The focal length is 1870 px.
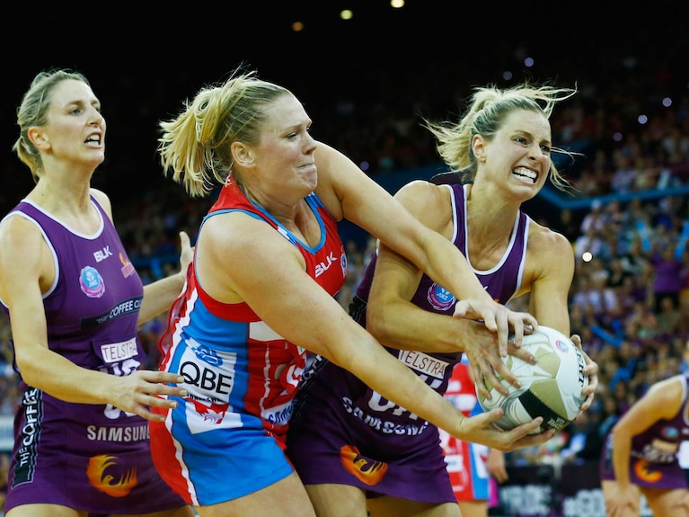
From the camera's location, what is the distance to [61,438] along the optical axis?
7.24m

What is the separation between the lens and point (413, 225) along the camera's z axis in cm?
632

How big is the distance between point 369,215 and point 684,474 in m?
8.31

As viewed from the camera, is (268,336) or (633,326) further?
(633,326)

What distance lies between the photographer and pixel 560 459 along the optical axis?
17756 mm

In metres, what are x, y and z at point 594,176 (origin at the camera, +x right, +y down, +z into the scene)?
(3.65, -1.19, 27.34)

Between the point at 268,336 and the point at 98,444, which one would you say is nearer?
the point at 268,336

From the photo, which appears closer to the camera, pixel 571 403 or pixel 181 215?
pixel 571 403

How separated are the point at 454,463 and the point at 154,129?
112ft

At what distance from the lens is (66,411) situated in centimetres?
725

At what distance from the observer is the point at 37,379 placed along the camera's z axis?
647 cm

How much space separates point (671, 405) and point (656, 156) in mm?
14316

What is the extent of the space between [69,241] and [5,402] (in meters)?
21.5

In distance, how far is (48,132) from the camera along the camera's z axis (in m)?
7.56

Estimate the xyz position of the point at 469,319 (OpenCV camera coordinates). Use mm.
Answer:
(374, 183, 5604)

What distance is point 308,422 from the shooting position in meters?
6.74

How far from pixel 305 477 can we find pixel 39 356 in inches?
40.0

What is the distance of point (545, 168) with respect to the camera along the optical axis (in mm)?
6751

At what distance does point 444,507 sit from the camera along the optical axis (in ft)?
22.9

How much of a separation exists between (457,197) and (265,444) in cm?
148

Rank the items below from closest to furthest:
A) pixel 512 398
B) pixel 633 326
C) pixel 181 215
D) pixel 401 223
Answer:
pixel 512 398 < pixel 401 223 < pixel 633 326 < pixel 181 215

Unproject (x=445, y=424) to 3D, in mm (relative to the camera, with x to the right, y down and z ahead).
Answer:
(285, 470, 5296)

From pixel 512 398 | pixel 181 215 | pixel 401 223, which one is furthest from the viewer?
pixel 181 215
